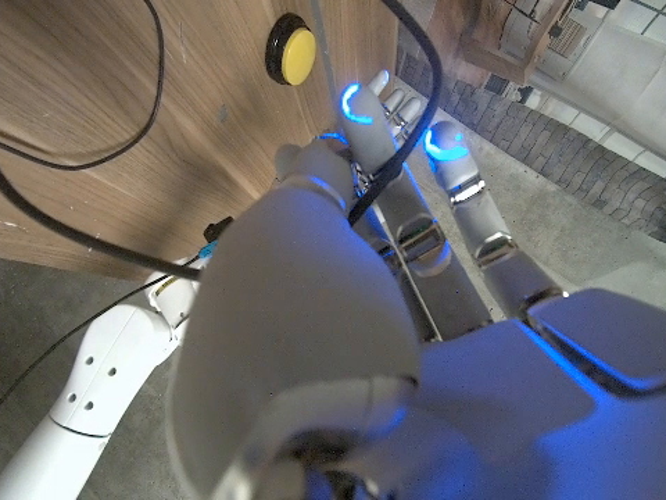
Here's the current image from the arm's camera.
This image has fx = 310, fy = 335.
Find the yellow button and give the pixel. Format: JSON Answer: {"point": [294, 50]}
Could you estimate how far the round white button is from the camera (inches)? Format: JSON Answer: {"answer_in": null}
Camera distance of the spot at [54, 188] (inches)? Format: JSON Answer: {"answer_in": 12.4}
